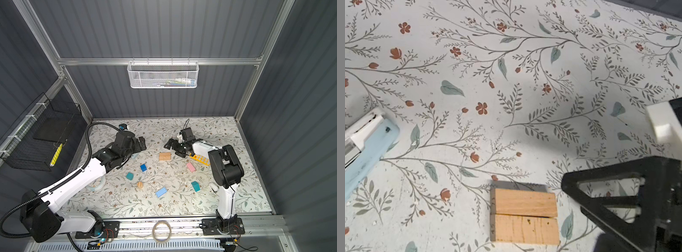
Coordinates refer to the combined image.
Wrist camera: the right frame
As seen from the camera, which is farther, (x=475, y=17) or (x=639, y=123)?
(x=639, y=123)

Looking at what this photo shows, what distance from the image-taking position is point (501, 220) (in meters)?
0.328

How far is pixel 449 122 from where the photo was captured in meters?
0.347

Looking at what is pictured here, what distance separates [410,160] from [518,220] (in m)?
0.131

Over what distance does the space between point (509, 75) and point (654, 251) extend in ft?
0.795

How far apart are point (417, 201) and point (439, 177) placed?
0.033 meters

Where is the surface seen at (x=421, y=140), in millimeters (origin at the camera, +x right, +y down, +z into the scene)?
(-106, 16, 324)

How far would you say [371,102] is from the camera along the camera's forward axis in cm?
30.7

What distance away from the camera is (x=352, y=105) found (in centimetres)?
29.6

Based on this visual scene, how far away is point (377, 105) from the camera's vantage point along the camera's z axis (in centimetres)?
31.0

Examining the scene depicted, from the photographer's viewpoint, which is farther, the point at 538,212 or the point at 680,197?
the point at 538,212

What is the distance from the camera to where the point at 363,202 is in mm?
277

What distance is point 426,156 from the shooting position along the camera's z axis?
0.322 m

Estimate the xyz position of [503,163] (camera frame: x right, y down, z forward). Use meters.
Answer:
(-0.016, 0.040, 0.365)

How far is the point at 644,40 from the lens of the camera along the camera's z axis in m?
0.568

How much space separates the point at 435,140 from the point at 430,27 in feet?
0.488

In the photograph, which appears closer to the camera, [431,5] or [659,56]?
[431,5]
